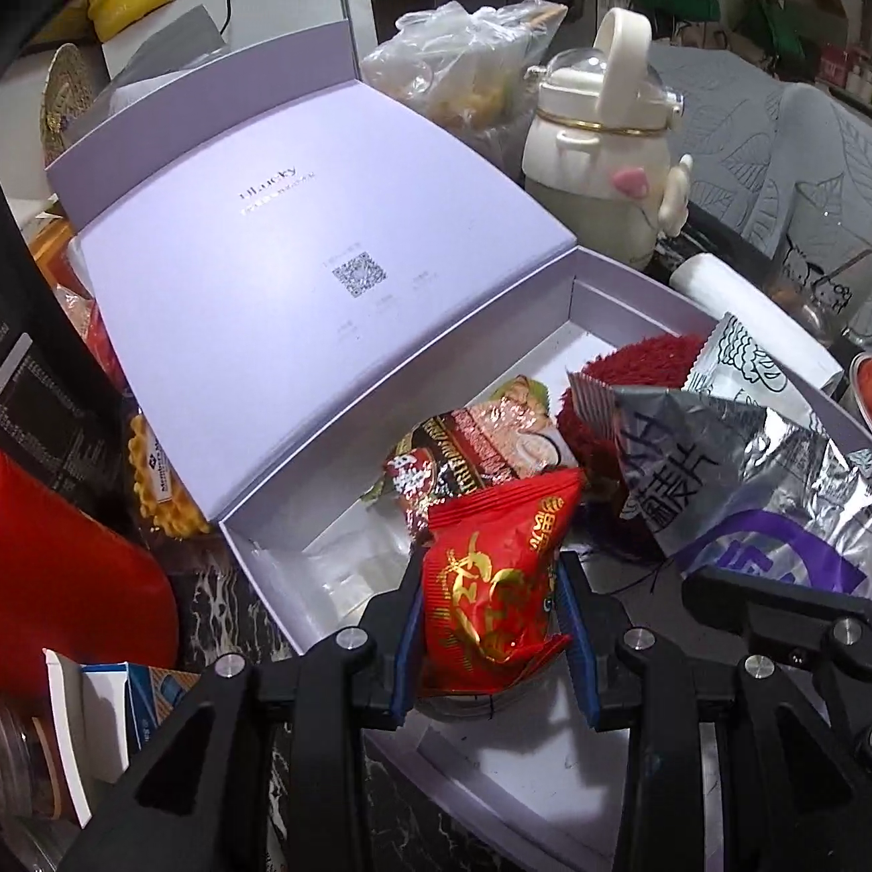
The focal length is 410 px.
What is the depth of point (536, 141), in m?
0.19
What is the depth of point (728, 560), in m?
0.09
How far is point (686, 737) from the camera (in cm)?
4.9
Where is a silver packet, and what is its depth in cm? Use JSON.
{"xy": [732, 485], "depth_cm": 8.8}
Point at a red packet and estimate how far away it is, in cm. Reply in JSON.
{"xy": [486, 570], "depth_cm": 9.2}
